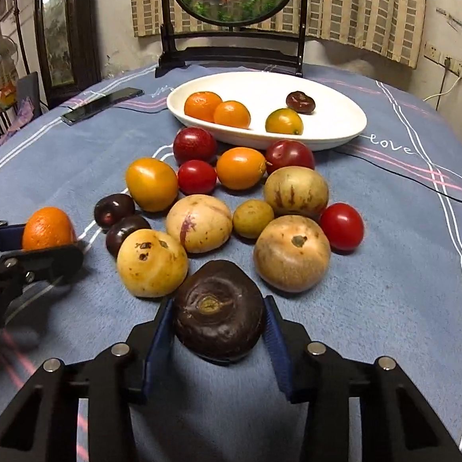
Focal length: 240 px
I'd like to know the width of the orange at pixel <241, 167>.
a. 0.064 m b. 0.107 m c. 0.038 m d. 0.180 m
c. 0.038 m
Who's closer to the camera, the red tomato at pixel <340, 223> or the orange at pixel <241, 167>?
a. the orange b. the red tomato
b. the red tomato
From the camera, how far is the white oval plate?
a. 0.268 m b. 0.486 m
a. 0.268 m
